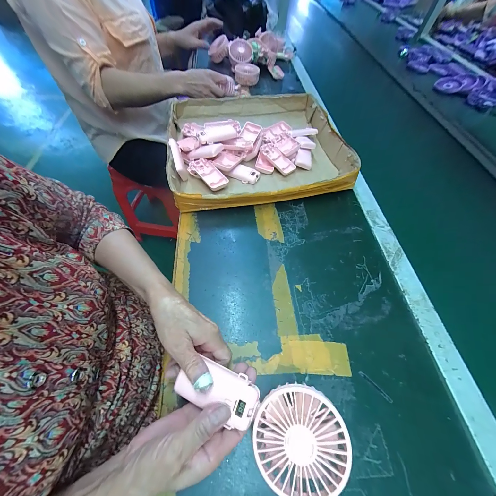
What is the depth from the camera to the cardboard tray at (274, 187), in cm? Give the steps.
Edges: (166, 174), (357, 153)
Physical size parallel to the image plane ≈ 47.7 cm
Size in pixels = √((357 − 166)² + (174 − 153)²) = 192 px
Focal length ≈ 220 px
Distance from the camera = focal length × physical size / size in pixels = 220 × 47.7 / 192 = 54.7 cm
